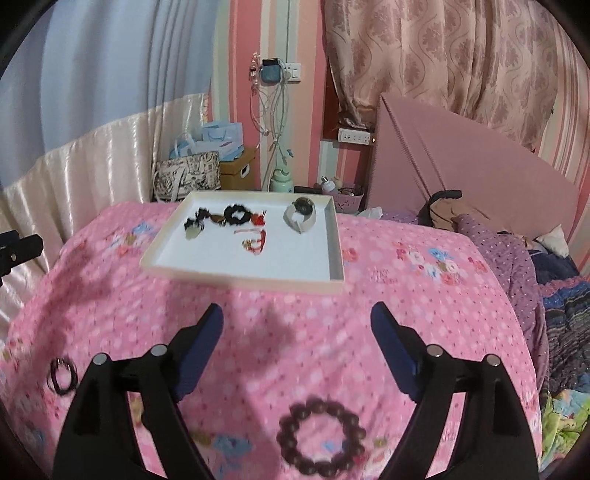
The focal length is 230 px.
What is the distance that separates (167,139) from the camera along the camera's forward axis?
2.385 ft

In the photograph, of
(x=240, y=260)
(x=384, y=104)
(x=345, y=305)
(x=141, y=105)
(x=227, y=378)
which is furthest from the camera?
(x=384, y=104)

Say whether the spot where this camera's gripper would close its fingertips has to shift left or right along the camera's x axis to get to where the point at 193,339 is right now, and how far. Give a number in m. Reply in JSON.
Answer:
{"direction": "left", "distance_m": 0.042}

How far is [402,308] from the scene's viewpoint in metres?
0.301

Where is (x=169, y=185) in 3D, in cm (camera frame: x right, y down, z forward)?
(-44.1, -19.6, 69.3)

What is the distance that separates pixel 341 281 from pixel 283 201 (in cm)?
25.5

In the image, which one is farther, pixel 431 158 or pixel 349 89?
pixel 431 158

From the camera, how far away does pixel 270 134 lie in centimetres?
98.3

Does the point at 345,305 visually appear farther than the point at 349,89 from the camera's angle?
No

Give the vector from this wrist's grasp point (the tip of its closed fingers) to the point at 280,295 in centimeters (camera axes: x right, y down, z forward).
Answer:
(-2.3, 4.2, 19.6)

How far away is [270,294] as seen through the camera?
12.87 inches

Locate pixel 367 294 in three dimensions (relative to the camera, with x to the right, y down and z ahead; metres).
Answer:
(0.107, 0.078, 0.324)

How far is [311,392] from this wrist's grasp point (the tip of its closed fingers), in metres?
0.161

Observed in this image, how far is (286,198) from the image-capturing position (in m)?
0.491

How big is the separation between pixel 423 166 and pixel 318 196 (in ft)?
2.202

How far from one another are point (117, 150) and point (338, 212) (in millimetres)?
925

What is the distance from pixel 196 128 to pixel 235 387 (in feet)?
3.696

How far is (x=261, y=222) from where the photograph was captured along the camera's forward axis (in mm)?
442

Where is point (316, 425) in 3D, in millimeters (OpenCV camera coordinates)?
(22, 197, 186)

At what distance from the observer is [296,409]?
0.656 feet

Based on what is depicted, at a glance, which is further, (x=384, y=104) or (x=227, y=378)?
(x=384, y=104)

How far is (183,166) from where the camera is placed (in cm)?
67.5

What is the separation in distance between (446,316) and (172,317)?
1.349ft

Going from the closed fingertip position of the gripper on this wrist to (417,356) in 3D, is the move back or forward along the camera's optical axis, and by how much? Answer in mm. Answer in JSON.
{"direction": "back", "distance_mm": 61}

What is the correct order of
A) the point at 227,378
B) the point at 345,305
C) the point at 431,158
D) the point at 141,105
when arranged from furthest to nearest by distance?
1. the point at 431,158
2. the point at 141,105
3. the point at 345,305
4. the point at 227,378

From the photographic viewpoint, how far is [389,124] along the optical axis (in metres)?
0.793

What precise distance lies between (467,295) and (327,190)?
80.1cm
